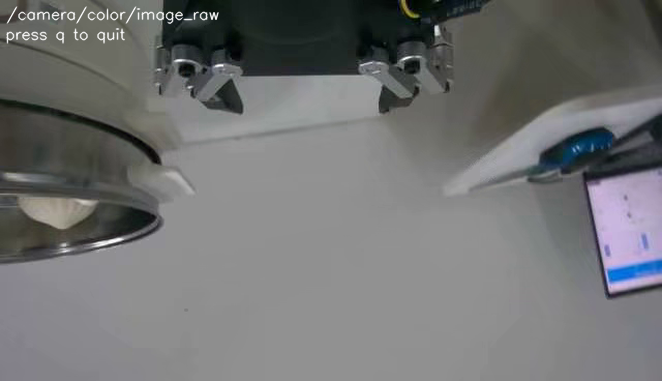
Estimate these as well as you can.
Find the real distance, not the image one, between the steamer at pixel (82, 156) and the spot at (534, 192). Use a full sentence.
Measured point to point, the steamer at pixel (82, 156) and the spot at (534, 192) are 809 mm apart.

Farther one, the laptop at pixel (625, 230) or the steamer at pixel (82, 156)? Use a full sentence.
When the laptop at pixel (625, 230) and the steamer at pixel (82, 156) are compared by camera distance, the farther is the laptop.

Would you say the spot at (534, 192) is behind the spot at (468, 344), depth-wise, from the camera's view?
yes

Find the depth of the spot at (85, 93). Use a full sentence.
The camera sees the spot at (85, 93) at a depth of 292 mm.

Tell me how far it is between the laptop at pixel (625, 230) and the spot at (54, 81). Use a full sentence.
The Euclidean distance from the laptop at pixel (625, 230) to the spot at (54, 81) measures 906 mm.

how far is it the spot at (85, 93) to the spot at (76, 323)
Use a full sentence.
From the spot at (85, 93) to the spot at (76, 323) it is 490 mm.

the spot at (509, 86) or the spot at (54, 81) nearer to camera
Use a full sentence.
Looking at the spot at (509, 86) and the spot at (54, 81), what sits nearer the lens is the spot at (54, 81).

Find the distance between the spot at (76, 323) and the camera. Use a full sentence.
From the viewpoint of this photo, the spot at (76, 323) is 586 mm away.

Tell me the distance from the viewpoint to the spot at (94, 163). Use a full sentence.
The distance from the camera to the spot at (94, 163) is 280 mm.

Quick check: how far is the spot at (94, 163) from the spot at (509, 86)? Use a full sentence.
The distance separating the spot at (94, 163) and the spot at (509, 86) is roughly 861 mm.

